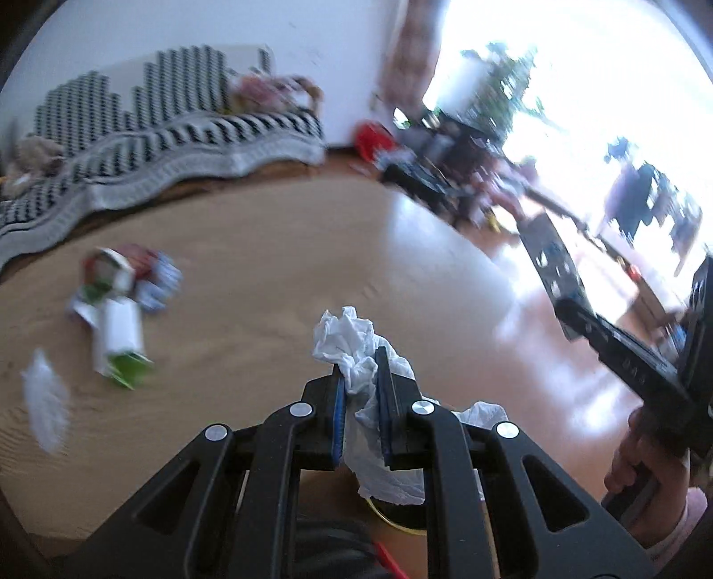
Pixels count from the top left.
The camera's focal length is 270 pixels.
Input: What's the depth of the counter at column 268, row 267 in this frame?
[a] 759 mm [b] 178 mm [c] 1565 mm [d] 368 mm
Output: d
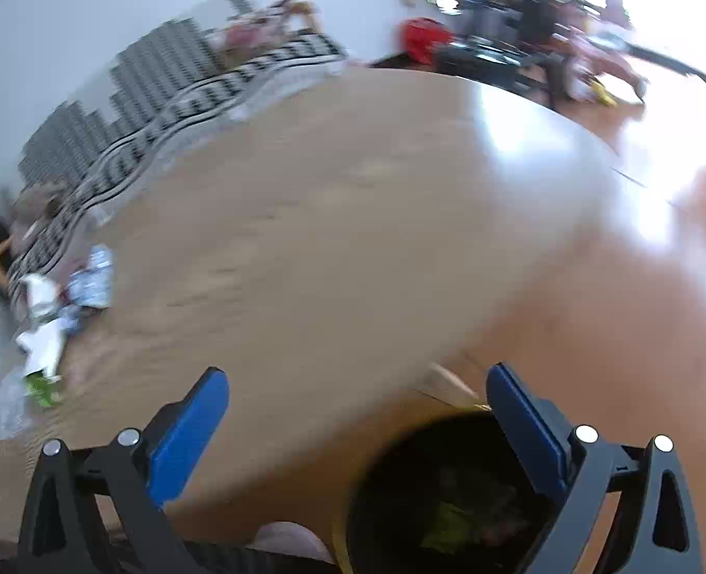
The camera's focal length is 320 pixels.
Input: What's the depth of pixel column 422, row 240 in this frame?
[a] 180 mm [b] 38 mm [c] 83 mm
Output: a
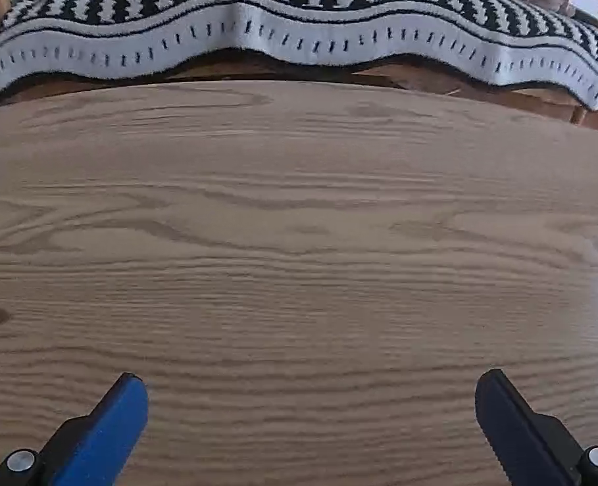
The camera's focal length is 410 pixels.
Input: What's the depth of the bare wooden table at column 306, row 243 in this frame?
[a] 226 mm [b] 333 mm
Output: a
